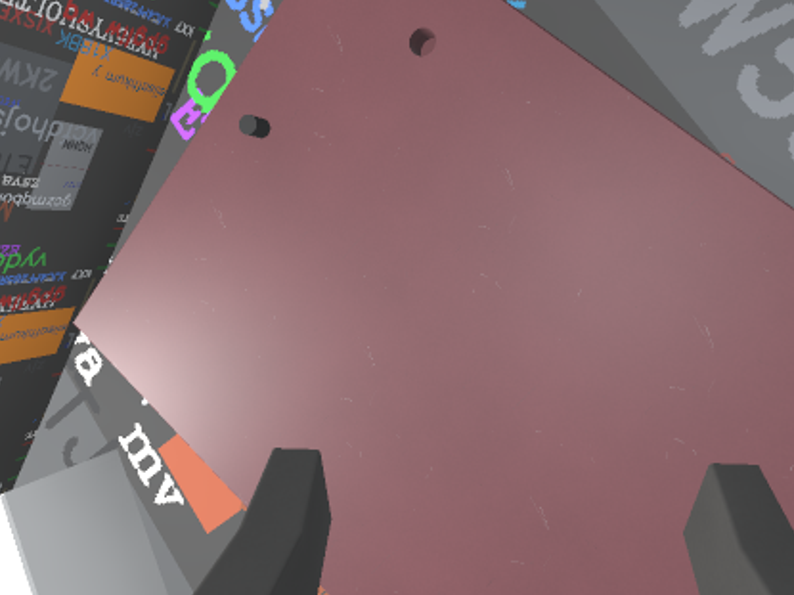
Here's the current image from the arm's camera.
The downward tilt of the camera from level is 69°.
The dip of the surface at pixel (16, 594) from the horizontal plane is 0°.
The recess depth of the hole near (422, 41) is 1 centimetre.
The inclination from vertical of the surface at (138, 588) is 0°.
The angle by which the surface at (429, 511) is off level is 0°.
